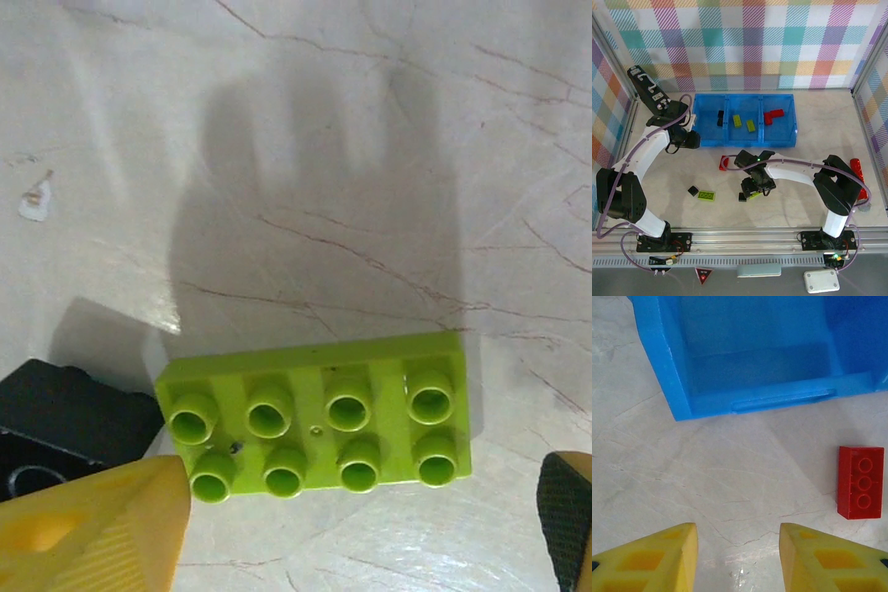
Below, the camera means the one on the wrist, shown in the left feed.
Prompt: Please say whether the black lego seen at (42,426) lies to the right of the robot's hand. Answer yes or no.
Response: No.

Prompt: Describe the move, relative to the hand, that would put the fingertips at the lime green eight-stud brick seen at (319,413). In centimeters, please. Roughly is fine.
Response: 1 cm left, 1 cm up, 1 cm forward.

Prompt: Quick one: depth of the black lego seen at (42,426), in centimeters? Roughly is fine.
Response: 9 cm.

